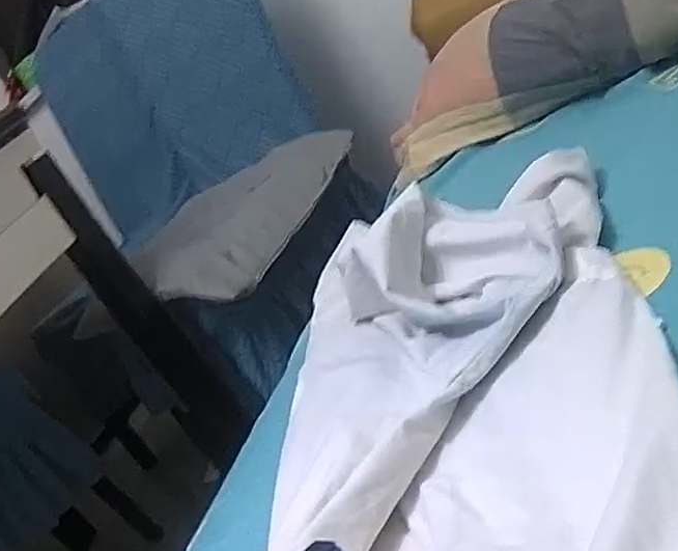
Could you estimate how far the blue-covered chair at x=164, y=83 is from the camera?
Somewhere near 1.41 metres.
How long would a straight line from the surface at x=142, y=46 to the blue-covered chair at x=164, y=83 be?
My estimate is 0.09 metres.
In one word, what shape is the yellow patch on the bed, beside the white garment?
Oval
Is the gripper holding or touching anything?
No grip on anything can be seen; only a small dark tip shows at the bottom edge, in front of the white garment.
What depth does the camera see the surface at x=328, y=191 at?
That's 1.24 metres.
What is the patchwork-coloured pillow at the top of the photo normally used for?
Resting your head
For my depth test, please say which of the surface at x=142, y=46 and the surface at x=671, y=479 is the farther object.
That would be the surface at x=142, y=46.
